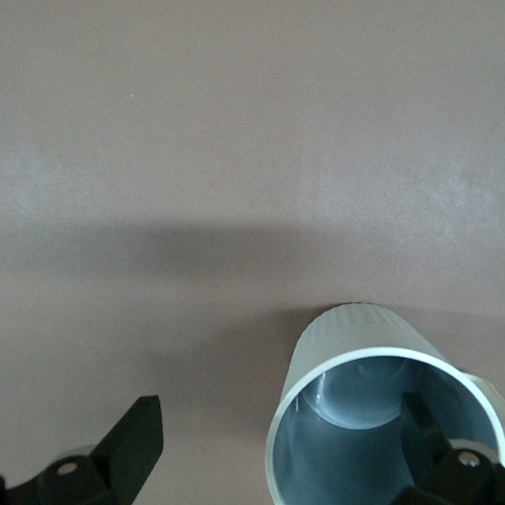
> How far forward until the jaws are level with the cup at (375, 416)? Say it as you would aloud.
Six centimetres
> Tell me how to nudge the arm so it's aiming right at the cup at (375, 416). Say it as you would aloud.
Right five centimetres and down four centimetres
